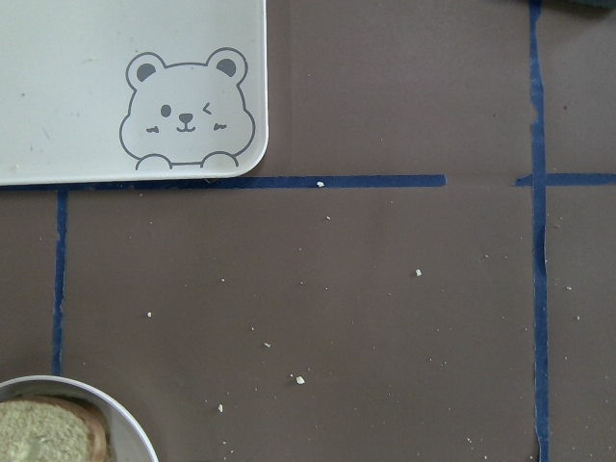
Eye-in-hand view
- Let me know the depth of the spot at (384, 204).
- 361 mm.
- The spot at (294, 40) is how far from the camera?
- 374 mm.
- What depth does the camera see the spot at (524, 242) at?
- 351 mm.
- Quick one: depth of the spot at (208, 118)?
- 376 mm.
